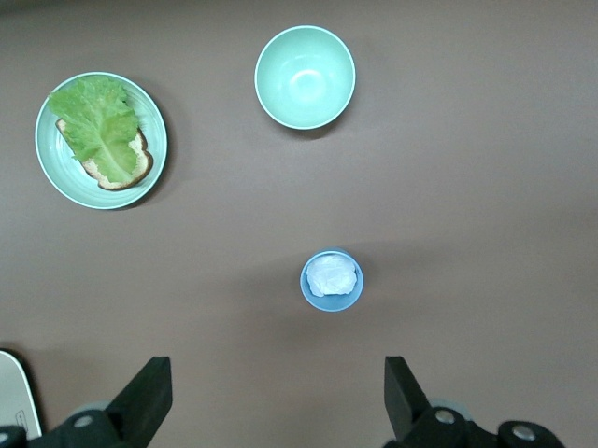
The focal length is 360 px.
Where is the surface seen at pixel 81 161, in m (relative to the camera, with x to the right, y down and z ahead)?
(-0.328, -0.098, 0.535)

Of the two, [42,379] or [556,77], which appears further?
[42,379]

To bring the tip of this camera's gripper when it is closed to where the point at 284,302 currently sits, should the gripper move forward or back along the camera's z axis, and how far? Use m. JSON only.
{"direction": "forward", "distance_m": 0.402}

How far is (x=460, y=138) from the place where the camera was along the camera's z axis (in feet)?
1.738

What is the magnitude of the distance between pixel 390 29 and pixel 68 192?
534 mm

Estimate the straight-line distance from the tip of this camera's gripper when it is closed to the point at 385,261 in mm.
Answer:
413

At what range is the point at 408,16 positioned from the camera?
20.31 inches

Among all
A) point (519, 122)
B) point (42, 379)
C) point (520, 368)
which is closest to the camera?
point (519, 122)

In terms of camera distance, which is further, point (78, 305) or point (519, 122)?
point (78, 305)

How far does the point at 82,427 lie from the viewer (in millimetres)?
101

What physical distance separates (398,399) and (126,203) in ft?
1.707

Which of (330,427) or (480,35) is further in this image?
(330,427)

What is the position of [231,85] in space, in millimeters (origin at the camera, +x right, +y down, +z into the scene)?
(-105, -212, 537)

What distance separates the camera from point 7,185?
0.568 m

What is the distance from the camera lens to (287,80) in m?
0.523

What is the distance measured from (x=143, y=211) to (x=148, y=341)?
0.211 m

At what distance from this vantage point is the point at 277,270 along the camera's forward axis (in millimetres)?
562

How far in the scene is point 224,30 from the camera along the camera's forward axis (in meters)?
0.529

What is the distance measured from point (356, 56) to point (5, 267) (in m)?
0.645

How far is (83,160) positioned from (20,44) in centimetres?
20.5

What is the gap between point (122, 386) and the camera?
594mm

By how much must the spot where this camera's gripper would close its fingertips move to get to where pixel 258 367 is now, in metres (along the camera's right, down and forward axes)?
(-0.060, 0.161, 0.415)

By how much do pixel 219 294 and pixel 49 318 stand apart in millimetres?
286

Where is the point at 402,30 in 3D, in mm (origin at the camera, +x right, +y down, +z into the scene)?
(145, -285, 518)

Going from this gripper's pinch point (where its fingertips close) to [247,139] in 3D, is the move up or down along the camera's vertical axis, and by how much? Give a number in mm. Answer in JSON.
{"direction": "up", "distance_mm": 195}

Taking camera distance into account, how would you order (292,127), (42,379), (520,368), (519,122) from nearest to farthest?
(292,127) < (519,122) < (520,368) < (42,379)

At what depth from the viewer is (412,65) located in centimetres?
52.2
